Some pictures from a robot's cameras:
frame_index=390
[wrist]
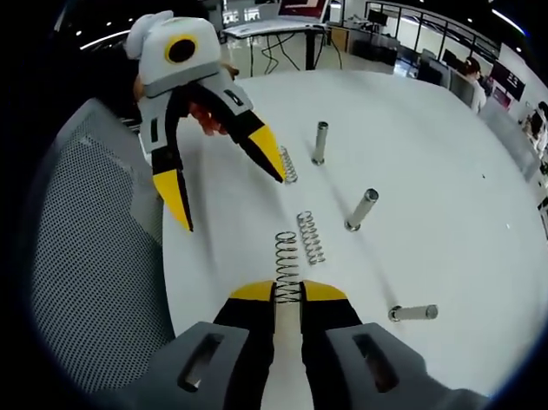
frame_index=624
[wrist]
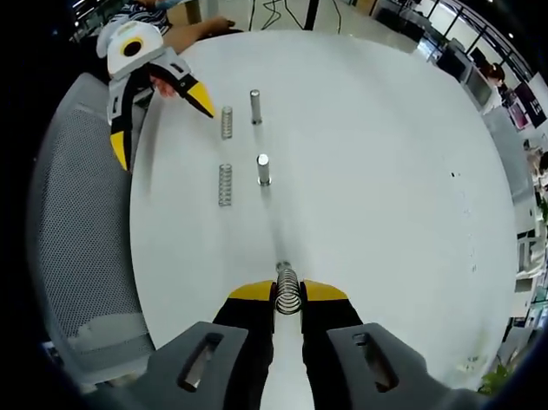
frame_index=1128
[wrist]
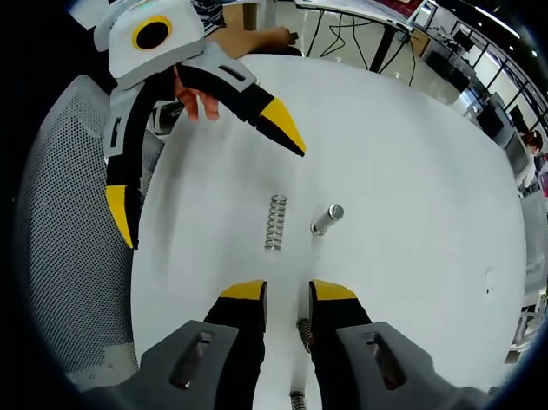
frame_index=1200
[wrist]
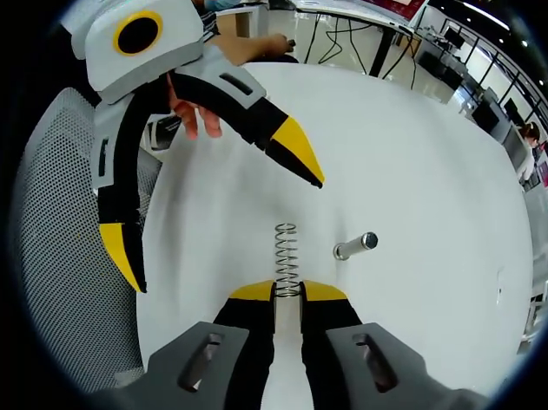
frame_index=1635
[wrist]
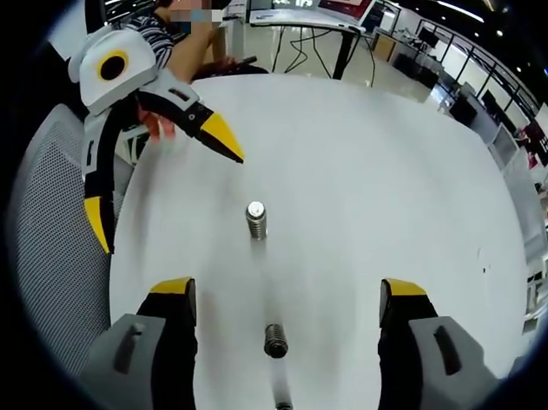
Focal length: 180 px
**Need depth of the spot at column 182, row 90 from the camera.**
133 mm, roughly.

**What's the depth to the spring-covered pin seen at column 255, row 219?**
The camera is 132 mm from the spring-covered pin seen at column 255, row 219.

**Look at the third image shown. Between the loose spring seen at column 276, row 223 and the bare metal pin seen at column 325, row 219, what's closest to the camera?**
Going with the bare metal pin.

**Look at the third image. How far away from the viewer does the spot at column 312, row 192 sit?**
I'd estimate 193 mm.

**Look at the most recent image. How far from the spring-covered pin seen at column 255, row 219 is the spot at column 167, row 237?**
Close to 114 mm.

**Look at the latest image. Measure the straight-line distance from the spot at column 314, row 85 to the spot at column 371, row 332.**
Around 437 mm, point to point.

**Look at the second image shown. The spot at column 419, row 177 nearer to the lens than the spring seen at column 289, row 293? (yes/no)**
no

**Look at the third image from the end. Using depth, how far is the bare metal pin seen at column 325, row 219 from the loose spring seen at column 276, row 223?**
61 mm or so.

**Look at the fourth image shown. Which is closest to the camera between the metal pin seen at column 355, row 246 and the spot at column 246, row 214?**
It looks like the metal pin seen at column 355, row 246 is nearer.

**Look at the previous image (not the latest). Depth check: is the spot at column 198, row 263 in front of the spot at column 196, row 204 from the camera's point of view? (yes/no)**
yes

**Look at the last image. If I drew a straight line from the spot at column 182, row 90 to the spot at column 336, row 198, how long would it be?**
approx 201 mm

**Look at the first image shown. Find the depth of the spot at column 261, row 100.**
Its depth is about 333 mm.

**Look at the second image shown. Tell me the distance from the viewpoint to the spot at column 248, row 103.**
Roughly 257 mm from the viewpoint.

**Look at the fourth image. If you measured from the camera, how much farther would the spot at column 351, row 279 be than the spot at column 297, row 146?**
by 41 mm

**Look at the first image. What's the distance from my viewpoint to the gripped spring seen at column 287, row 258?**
It's 165 mm away.

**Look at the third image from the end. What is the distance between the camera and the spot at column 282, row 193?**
Roughly 192 mm.

